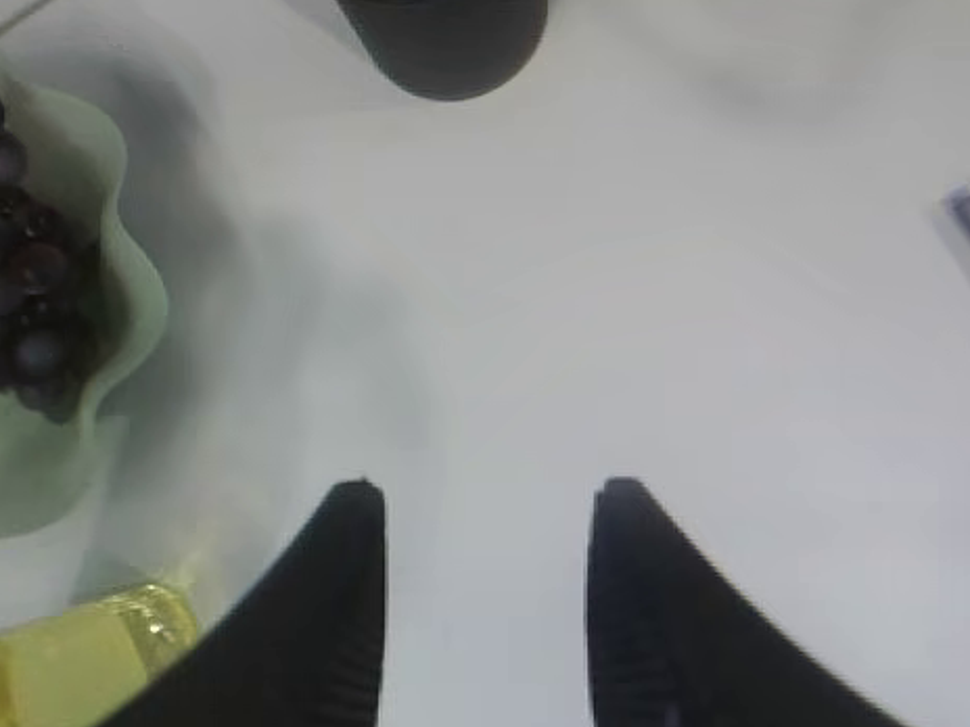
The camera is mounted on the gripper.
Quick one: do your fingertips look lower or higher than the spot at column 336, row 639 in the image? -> higher
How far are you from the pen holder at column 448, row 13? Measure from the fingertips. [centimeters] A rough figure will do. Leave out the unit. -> 25
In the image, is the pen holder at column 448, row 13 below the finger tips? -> no
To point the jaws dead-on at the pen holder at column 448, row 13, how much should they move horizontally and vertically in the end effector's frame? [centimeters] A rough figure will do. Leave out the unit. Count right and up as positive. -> (-1, 3)
